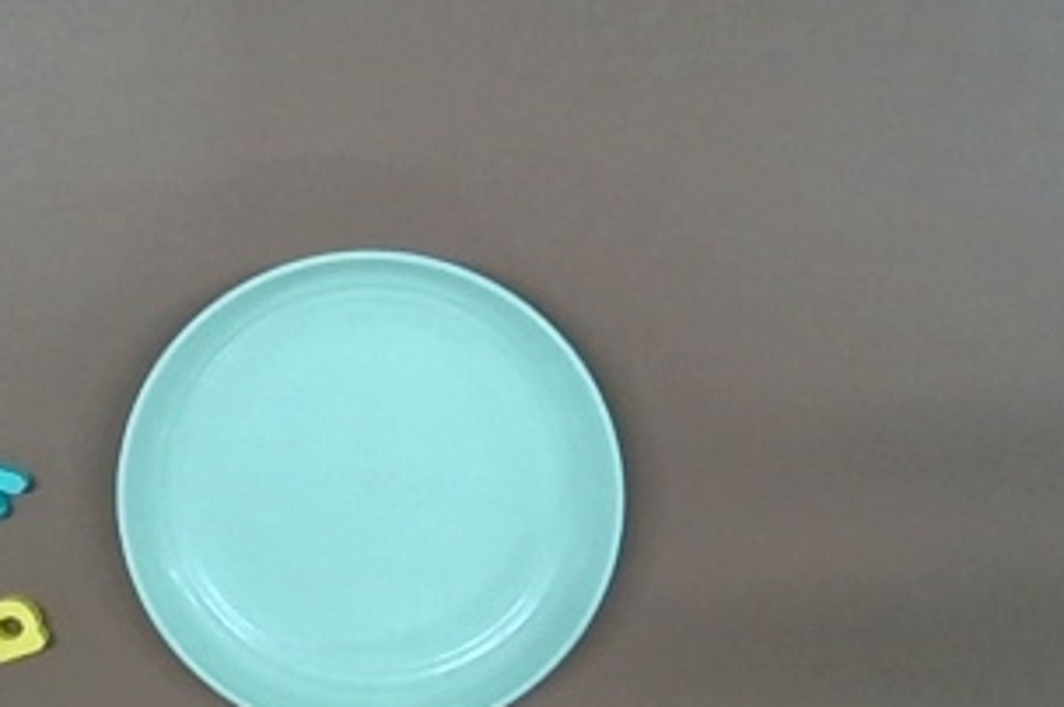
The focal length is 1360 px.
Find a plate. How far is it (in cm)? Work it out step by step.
Location: (372, 467)
Edges: (120, 497), (624, 497)
Apparent size = 624 - 120 = 504 px
Real size ~ 19.8 cm
Depth = focal length * real size / apparent size = 1360 * 19.8 / 504 = 53.4 cm
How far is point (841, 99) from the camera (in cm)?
52.1
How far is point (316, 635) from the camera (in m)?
0.564
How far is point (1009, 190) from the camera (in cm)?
52.6
